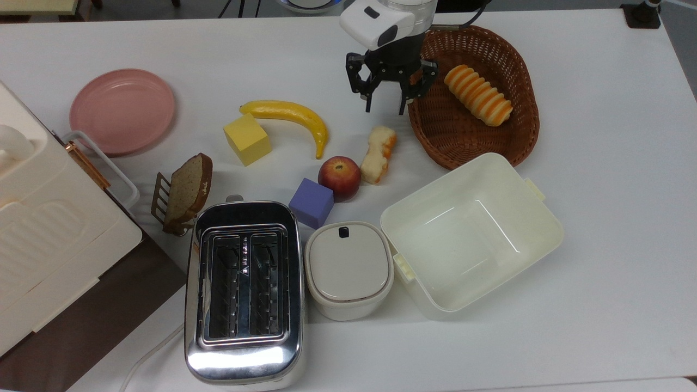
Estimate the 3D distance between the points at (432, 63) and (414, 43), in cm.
7.9
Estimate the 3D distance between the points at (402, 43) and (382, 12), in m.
0.062
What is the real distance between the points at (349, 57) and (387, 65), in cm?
5.9
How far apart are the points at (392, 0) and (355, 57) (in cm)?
13.6
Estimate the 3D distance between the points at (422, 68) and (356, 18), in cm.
16.0
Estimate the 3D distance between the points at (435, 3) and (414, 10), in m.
0.033
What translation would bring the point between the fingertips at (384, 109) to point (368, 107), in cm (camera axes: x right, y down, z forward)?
-2.8, 0.0, -1.6
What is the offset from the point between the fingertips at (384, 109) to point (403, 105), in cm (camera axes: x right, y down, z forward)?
2.8, -0.2, -2.4
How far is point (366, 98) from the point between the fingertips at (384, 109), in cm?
4.2
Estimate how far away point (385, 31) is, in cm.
60.2
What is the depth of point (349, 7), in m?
0.620
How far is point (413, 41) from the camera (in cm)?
65.5
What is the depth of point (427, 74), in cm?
73.0
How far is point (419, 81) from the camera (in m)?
0.766
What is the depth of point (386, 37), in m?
0.613
